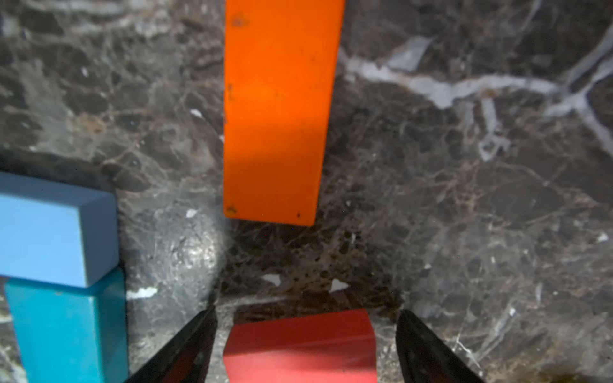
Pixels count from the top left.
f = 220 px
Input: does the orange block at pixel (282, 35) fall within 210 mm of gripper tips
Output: Yes.
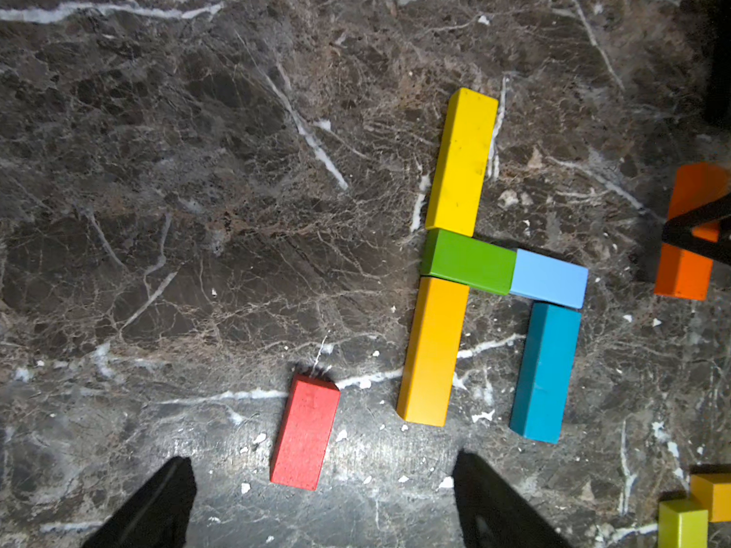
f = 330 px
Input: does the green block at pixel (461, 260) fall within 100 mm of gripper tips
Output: No.
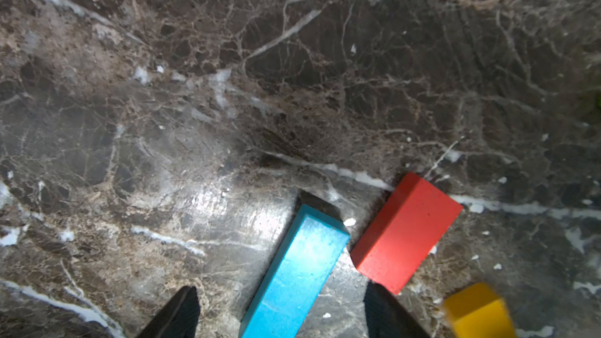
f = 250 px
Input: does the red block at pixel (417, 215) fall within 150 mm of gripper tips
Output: Yes.
